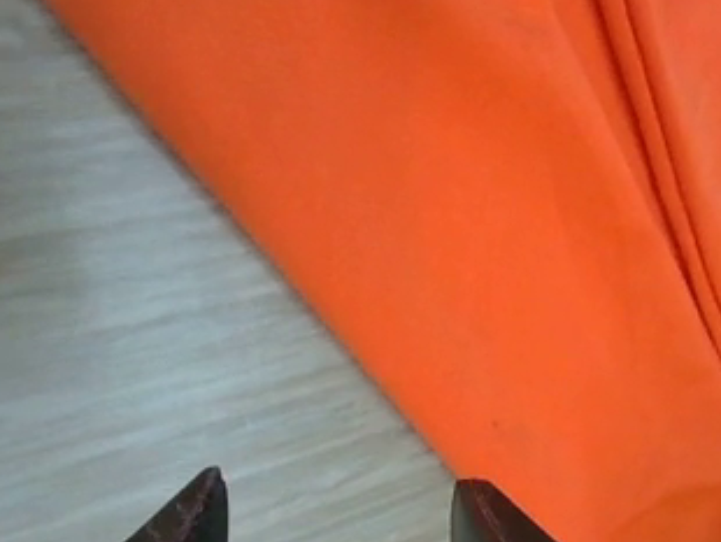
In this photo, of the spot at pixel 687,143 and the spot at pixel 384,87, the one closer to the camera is the spot at pixel 384,87.
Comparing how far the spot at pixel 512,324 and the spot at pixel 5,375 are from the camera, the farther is the spot at pixel 512,324.
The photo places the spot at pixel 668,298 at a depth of 293 millimeters.
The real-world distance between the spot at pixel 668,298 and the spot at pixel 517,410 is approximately 67 millimeters.
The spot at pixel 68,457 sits 197 millimeters from the camera.
